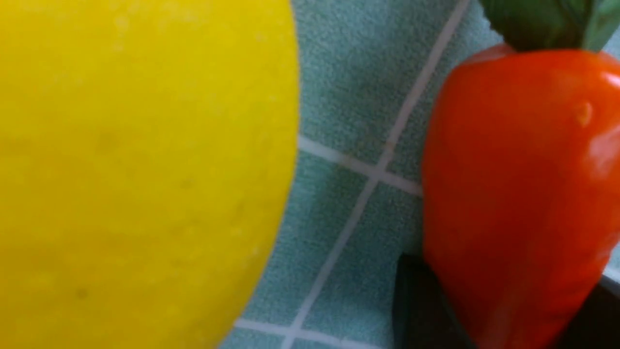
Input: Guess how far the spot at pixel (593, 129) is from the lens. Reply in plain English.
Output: Approximately 7.3 centimeters.
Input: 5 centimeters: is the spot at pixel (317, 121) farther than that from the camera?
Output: yes
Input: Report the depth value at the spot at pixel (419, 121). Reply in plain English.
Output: I'd estimate 10.3 centimeters.
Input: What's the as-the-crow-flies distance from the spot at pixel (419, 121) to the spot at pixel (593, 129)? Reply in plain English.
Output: They're about 3.7 centimeters apart.
